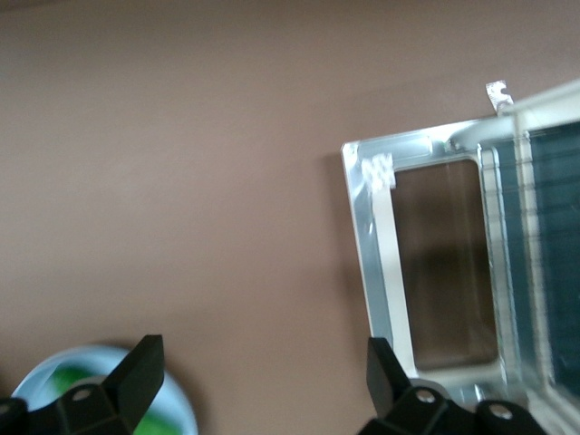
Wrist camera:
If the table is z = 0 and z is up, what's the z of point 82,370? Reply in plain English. Relative to the table, the height of point 82,370 is 32 mm.
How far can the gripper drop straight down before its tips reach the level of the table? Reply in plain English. The fingertips are 241 mm off the table.
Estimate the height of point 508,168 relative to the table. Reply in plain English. Measured up from the table, point 508,168 is at 28 mm.
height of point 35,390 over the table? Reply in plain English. Relative to the table, the height of point 35,390 is 29 mm.
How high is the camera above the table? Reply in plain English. The lens's height over the table is 388 mm.
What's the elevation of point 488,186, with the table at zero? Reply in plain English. Relative to the table, the height of point 488,186 is 17 mm.
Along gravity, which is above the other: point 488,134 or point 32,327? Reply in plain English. Of point 488,134 and point 32,327, point 488,134 is higher.
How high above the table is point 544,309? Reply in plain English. Relative to the table, the height of point 544,309 is 41 mm.
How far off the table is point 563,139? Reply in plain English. Relative to the table, the height of point 563,139 is 80 mm.
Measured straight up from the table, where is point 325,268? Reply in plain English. Relative to the table, the height of point 325,268 is 0 mm.
